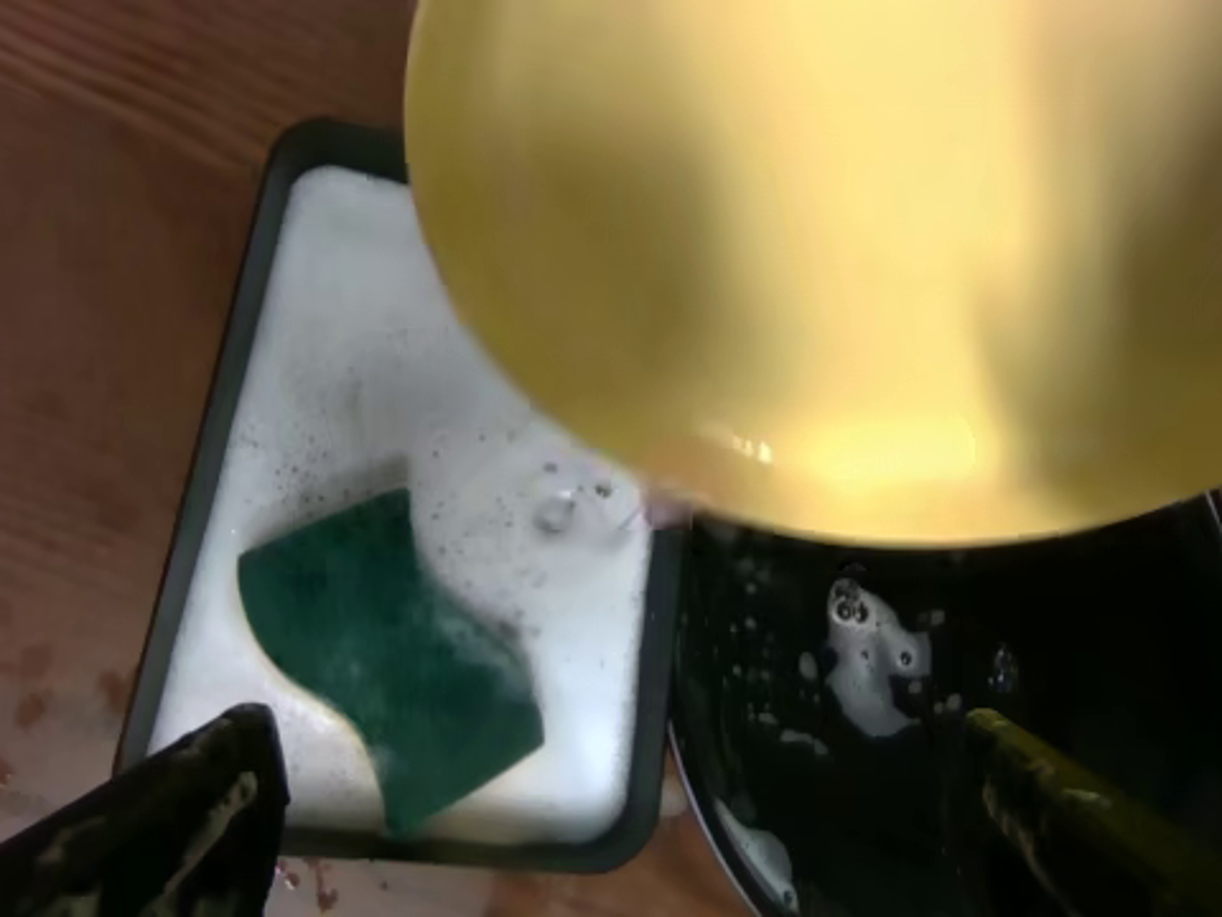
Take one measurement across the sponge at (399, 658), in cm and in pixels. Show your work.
Real span ~ 11.3 cm
Endpoints: (308, 526), (485, 781)
Apparent span = sqrt((485 - 308)**2 + (781 - 526)**2) = 310 px
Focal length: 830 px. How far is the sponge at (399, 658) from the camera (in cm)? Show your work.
Depth = focal length * real span / apparent span = 830 * 11.3 / 310 = 30.3 cm
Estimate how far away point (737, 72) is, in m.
0.16
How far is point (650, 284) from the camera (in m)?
0.18
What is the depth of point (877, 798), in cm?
38.1
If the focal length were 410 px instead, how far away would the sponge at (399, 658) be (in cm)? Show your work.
Depth = focal length * real span / apparent span = 410 * 11.3 / 310 = 14.9 cm
